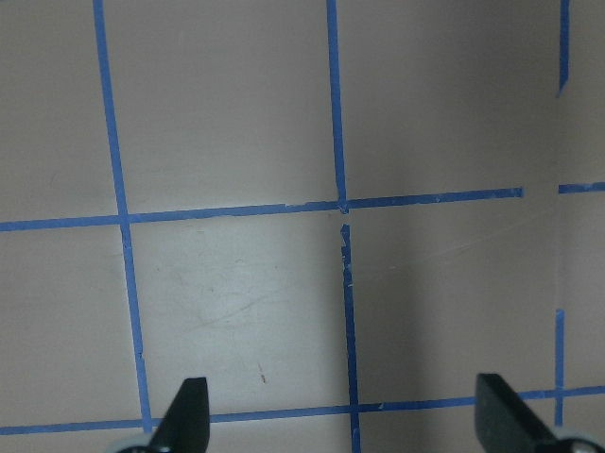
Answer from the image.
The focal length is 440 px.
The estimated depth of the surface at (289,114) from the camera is 46.5 centimeters.
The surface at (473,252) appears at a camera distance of 48.8 centimeters.
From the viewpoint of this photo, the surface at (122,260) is 48.2 centimeters away.
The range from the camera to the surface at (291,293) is 49.1 centimeters.
